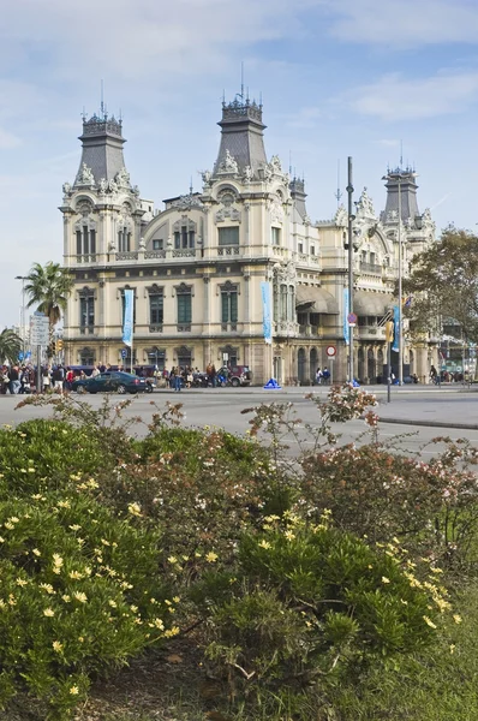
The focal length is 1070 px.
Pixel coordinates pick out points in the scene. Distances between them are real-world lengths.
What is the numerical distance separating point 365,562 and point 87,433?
166 inches

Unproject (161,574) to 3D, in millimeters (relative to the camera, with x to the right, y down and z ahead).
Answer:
(-504, 1394, 6930)

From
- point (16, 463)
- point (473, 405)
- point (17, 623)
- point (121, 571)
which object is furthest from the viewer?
point (473, 405)

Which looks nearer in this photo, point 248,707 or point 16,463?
point 248,707

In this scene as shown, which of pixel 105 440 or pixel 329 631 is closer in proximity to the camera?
pixel 329 631

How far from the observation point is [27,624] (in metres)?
5.20

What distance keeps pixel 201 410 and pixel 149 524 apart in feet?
96.4

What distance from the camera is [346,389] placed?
33.8 ft

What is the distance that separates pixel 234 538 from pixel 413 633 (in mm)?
2219

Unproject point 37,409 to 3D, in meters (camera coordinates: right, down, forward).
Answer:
(-7.07, 1.71, 37.44)

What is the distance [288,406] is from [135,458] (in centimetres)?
209

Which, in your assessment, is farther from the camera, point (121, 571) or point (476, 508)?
point (476, 508)

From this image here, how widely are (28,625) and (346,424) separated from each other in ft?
78.3

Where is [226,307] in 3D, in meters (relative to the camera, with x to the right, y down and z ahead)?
(-0.94, -3.99, 79.50)

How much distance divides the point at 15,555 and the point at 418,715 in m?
2.32

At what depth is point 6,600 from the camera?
5.28 m

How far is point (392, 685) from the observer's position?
5902mm

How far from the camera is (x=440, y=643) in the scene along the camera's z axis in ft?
20.9

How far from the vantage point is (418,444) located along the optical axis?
71.9 feet

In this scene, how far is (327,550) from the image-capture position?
235 inches

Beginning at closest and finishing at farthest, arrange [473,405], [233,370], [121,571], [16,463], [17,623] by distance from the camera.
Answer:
[17,623], [121,571], [16,463], [473,405], [233,370]

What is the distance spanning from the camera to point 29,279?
7069 centimetres

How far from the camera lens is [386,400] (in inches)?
1784
